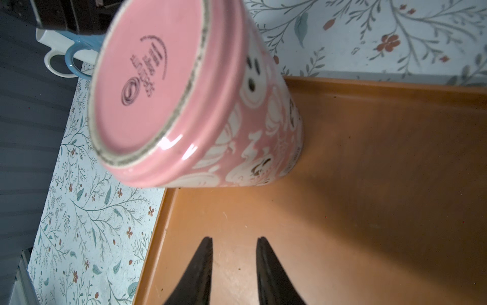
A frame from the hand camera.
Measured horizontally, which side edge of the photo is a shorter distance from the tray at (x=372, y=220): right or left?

right

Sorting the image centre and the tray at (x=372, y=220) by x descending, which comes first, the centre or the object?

the object

